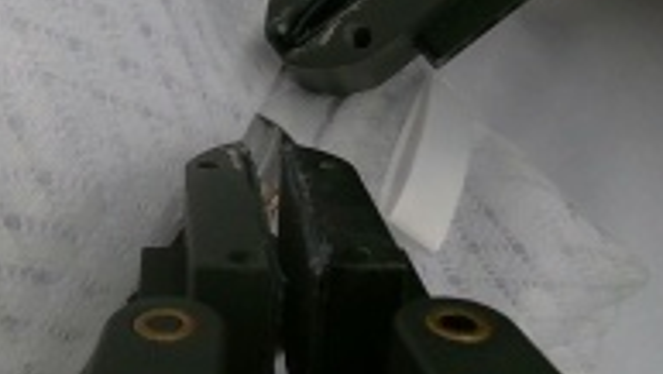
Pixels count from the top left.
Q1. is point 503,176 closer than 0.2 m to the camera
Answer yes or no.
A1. yes

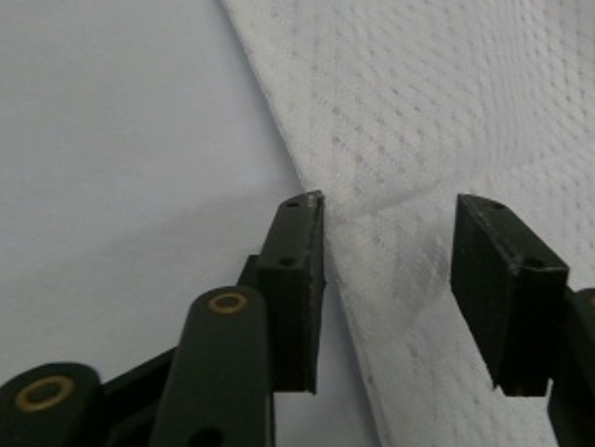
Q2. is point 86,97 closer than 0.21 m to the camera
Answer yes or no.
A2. yes

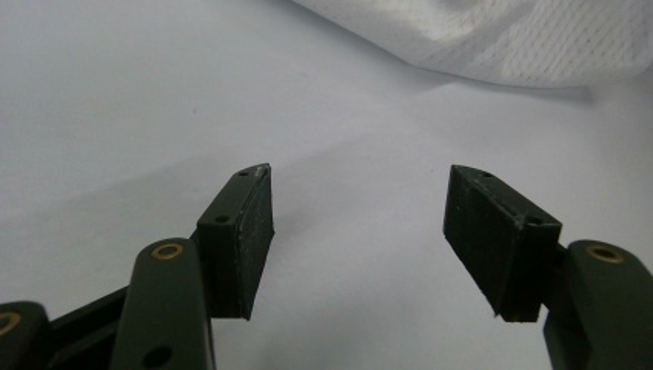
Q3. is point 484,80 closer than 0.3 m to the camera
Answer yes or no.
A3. yes

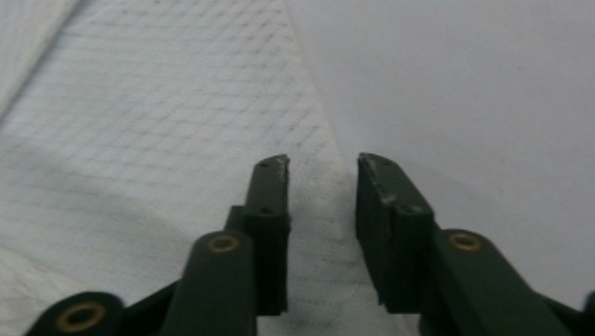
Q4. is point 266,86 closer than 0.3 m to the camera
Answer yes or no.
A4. yes

